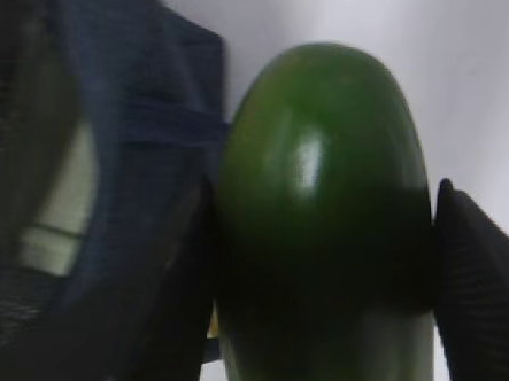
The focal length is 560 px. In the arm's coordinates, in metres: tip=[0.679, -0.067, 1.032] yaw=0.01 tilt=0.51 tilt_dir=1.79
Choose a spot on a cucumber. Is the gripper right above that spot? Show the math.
Cucumber: pixel (326, 234)
Where the gripper would land: (325, 227)
Error right in the image ≈ 0.002 m
Error up in the image ≈ 0.001 m
Image right, in the arm's axes = (cos(yaw), sin(yaw)) = (cos(0.01), sin(0.01)) = (1.000, 0.010)
Image up, in the arm's axes = (-sin(yaw), cos(yaw)) = (-0.010, 1.000)
Move = error right × image right + error up × image up = 0.002 × (1.000, 0.010) + 0.001 × (-0.010, 1.000) = (0.002, 0.001) m
Target = tip + move = (0.679, -0.067) + (0.002, 0.001) = (0.681, -0.066) m
Length of the move = √(0.002² + 0.001²) = 0.002 m
Lined up (within 0.02 m)? 0.002 < 0.02, so yes
